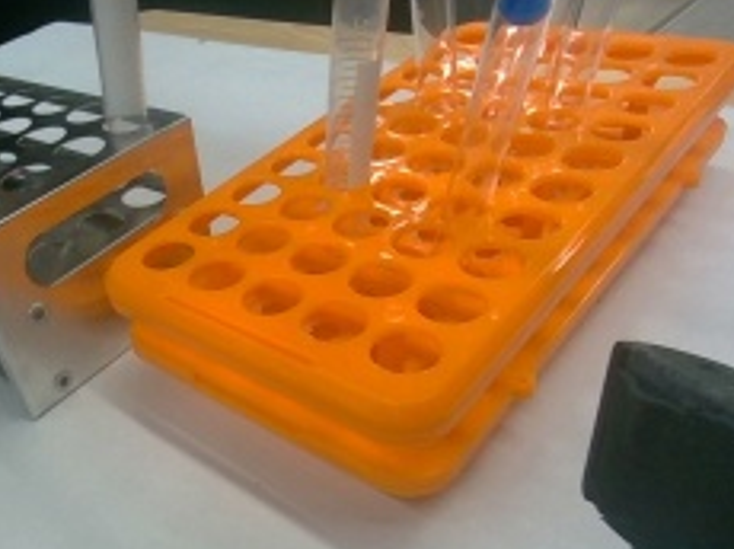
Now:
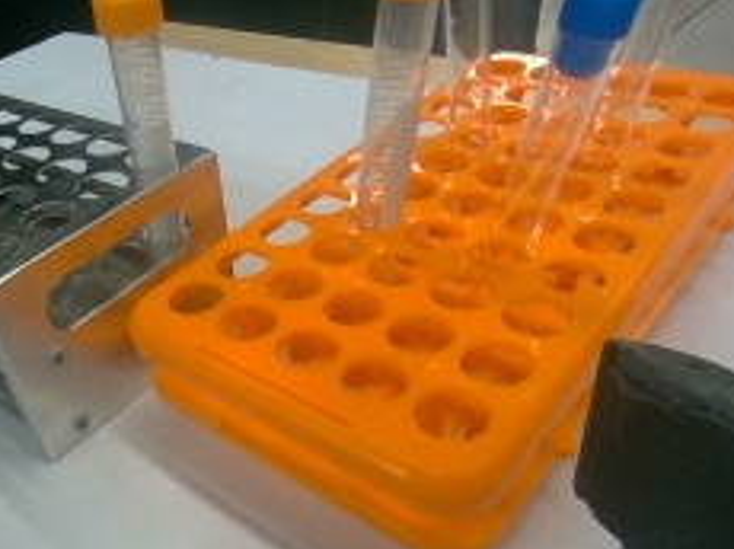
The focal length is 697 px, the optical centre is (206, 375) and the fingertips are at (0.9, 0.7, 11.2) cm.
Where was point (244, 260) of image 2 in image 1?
[218, 220]
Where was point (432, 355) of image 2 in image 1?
[390, 299]
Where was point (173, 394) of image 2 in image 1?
[151, 351]
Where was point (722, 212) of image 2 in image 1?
[683, 167]
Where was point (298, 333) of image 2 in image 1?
[264, 283]
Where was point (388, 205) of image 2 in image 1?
[354, 166]
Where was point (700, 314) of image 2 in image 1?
[660, 266]
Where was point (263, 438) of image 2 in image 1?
[233, 386]
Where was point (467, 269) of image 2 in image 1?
[427, 221]
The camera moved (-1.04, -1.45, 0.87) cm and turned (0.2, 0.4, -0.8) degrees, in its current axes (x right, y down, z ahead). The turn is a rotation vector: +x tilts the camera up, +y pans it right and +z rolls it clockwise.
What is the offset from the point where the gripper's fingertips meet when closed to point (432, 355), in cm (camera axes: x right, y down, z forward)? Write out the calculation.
Match in image 1: (390, 299)
Lens distortion: small
Without the rotation = (390, 299) rotated by (-0.2, -0.4, 0.8) degrees = (386, 304)
Disparity in y = 304 - 355 = -51 px
Pixels from centre = 304 - 375 = -71 px
Depth = (focal length · move down - pixels from centre · move ahead) / disparity = (697 · (-1.45) - (-71) · 0.87) / (-51) = (-1010.65 - (-61.77)) / (-51) = -948.88 / (-51) = 18.6 cm
Right of the camera = (x - centre x) · depth / focal length = (432 - 206) · 18.6 / 697 = 6.0 cm
Down from the camera = (y - centre y) · depth / focal length = (355 - 375) · 18.6 / 697 = -0.5 cm
From the fingertips = (right, down, depth) - fingertips = (6.0, -0.5, 18.6) - (0.9, 0.7, 11.2) = (5.1, -1.2, 7.4) cm
Would the fingertips close on that exact spot? no
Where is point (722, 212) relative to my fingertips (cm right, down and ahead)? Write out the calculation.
Match in image 1: (683, 167)
Lens distortion: small
Without the rotation = (683, 167) rotated by (-0.2, -0.4, 0.8) degrees = (678, 177)
Disparity in x = 678 - 722 = -44 px
Pixels from centre = 678 - 206 = 472 px
Depth = (focal length · move right - pixels from centre · move ahead) / disparity = (697 · (-1.04) - 472 · 0.87) / (-44) = (-724.88 - 410.64) / (-44) = -1135.52 / (-44) = 25.8 cm
Right of the camera ≈ 19.3 cm
Down from the camera ≈ -6.2 cm
From the fingertips = (right, down, depth) - fingertips = (19.3, -6.2, 25.8) - (0.9, 0.7, 11.2) = (18.4, -6.9, 14.6) cm
Would the fingertips close on that exact spot? no
